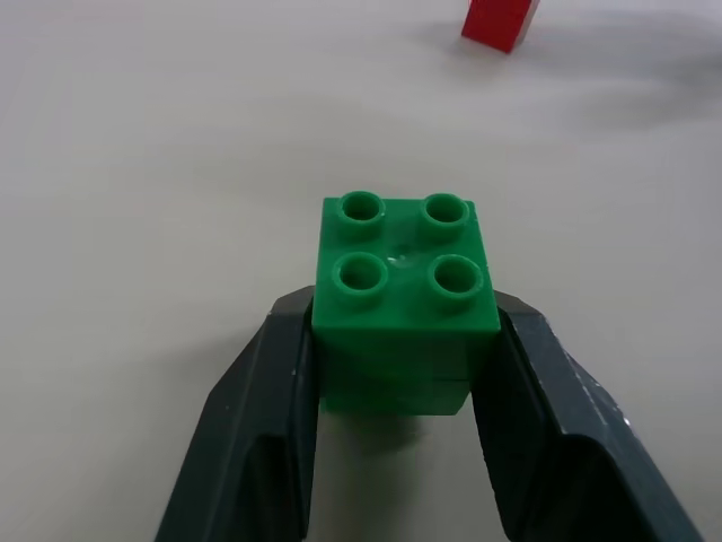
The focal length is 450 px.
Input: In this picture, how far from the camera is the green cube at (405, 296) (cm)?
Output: 7.5 centimeters
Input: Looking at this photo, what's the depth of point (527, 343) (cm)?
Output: 6.8 centimeters
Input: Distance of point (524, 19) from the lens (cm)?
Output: 22.8 centimeters
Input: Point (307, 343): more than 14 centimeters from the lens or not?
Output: no
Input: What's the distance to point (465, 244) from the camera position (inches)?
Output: 3.2 inches
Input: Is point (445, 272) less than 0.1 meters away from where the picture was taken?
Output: yes
